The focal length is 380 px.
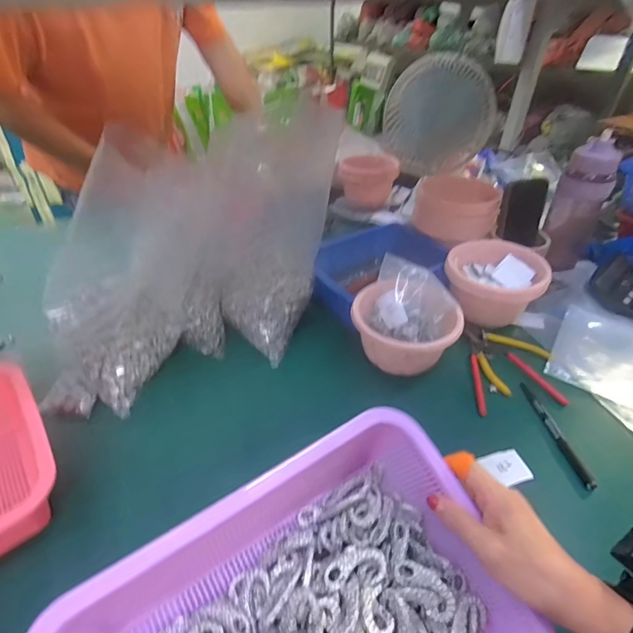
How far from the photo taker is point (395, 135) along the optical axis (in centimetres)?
89.1

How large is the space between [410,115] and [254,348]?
24.24 inches

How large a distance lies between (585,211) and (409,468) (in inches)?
24.88

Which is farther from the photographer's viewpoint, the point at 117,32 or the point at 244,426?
the point at 117,32

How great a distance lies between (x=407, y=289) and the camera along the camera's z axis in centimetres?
56.6

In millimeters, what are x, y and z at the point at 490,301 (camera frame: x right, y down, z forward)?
(278, -25, 617)

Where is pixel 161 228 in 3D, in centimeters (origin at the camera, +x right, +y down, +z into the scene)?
(-23.0, -13.1, 57.1)

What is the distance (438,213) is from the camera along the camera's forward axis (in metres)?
0.735

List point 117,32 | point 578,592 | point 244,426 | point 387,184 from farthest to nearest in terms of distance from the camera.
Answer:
point 387,184, point 117,32, point 244,426, point 578,592

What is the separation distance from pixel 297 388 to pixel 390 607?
0.308 metres

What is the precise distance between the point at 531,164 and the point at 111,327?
1029 millimetres

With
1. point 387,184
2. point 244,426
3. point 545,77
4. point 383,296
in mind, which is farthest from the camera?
point 545,77

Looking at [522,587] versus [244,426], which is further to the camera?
[244,426]

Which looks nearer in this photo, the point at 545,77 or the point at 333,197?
the point at 333,197

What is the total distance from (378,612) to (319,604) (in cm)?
4.6

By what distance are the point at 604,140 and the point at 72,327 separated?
0.892m

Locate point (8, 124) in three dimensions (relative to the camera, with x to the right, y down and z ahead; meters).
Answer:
(-0.607, -0.378, 0.758)

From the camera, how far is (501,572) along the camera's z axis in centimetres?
27.4

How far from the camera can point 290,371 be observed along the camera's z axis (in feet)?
1.912

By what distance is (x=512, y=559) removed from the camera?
0.273m

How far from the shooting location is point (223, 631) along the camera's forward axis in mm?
281

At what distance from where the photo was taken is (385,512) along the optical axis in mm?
333

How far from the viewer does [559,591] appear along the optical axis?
260mm
